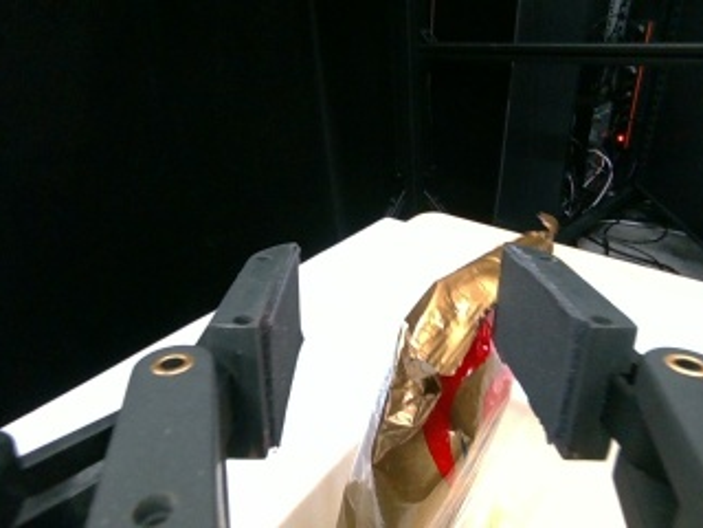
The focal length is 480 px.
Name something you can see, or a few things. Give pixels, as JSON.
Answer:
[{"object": "packet", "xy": [442, 386]}]

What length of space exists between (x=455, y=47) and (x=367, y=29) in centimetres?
26.7

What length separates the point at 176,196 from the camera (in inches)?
45.23

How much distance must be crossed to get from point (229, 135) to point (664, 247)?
4.868 ft

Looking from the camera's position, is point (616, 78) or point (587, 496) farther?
point (616, 78)

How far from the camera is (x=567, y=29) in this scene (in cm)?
135.7

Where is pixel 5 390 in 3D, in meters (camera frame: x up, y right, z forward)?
(-0.264, -0.722, 0.997)

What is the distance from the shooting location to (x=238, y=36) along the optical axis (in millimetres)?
1131

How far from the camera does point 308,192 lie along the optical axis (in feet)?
4.617

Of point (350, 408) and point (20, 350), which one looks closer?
point (350, 408)

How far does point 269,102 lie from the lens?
123.8 cm

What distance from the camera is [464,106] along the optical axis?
4.485 ft

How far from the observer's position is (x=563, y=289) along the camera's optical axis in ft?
0.279

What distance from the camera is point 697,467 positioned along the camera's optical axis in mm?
52

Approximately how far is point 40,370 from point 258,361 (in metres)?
1.185

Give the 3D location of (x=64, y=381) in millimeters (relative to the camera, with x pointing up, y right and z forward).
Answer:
(-265, -647, 1078)

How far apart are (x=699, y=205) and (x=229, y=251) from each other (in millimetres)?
1410

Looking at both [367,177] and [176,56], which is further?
[367,177]
